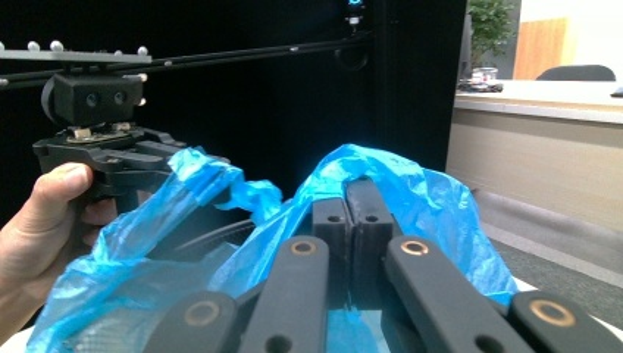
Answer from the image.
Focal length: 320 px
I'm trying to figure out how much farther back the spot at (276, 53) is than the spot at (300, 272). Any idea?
1.35 m
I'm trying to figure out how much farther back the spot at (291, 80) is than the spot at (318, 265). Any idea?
1.45 m
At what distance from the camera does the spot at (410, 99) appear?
1.53 m
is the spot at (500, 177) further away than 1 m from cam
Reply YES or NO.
YES
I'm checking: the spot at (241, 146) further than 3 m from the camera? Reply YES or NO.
NO
